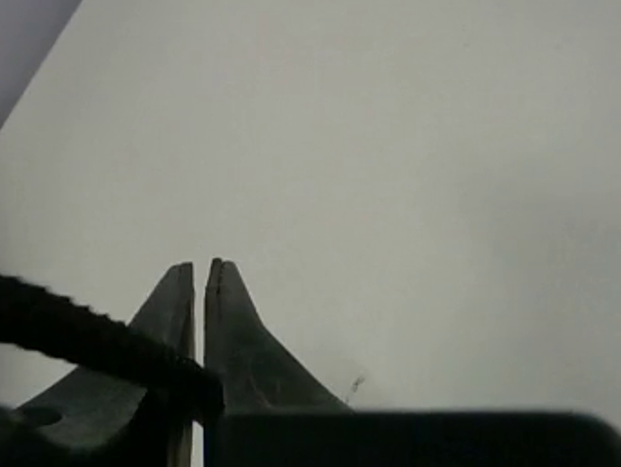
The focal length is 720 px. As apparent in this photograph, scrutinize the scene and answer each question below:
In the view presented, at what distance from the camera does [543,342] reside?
0.660 feet

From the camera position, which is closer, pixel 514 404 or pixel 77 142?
pixel 514 404

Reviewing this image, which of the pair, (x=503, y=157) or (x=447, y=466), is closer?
(x=447, y=466)

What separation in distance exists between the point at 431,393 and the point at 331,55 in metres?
0.153

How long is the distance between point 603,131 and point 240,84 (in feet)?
0.604

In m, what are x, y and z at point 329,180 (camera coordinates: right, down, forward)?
(0.007, -0.021, 0.280)

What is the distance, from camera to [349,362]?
24.3 cm

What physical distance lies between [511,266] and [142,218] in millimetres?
207

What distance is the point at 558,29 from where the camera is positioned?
0.761 feet

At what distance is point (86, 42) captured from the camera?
506 mm

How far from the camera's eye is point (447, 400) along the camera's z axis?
0.215 meters

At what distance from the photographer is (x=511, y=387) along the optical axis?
0.203 meters

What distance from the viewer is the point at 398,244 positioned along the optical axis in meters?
0.246

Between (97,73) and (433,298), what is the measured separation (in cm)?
32.9

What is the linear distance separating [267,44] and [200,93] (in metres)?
0.049

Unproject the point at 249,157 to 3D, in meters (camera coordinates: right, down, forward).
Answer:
(-0.028, -0.034, 0.321)

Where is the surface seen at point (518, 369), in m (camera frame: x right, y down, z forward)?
(0.056, 0.036, 0.203)

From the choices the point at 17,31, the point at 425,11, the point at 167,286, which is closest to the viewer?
the point at 167,286

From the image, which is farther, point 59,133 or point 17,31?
point 17,31

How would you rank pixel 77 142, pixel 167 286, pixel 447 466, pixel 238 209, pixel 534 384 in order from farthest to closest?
pixel 77 142 → pixel 238 209 → pixel 534 384 → pixel 167 286 → pixel 447 466

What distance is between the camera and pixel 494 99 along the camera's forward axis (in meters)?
0.240

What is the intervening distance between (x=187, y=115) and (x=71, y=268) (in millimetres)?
112

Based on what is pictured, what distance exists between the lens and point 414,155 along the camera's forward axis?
25.5cm
